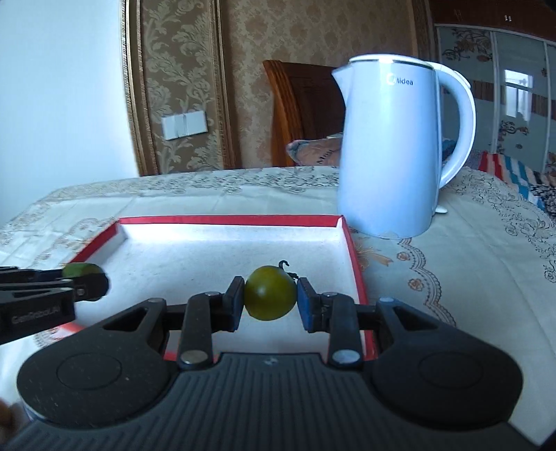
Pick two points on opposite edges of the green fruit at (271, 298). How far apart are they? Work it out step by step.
Actual size ≈ 3.0 cm
Opposite edges: (263, 266), (276, 319)
Size in the image = √((276 - 263)² + (319 - 266)²) = 55 px
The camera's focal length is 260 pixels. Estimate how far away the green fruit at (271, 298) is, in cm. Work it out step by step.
Depth = focal length · actual size / size in the image = 260 · 3.0 / 55 = 14.2 cm
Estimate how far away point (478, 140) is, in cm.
234.1
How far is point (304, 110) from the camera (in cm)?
115.6
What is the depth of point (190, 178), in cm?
58.2
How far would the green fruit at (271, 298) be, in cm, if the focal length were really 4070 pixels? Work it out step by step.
Depth = focal length · actual size / size in the image = 4070 · 3.0 / 55 = 222.0 cm
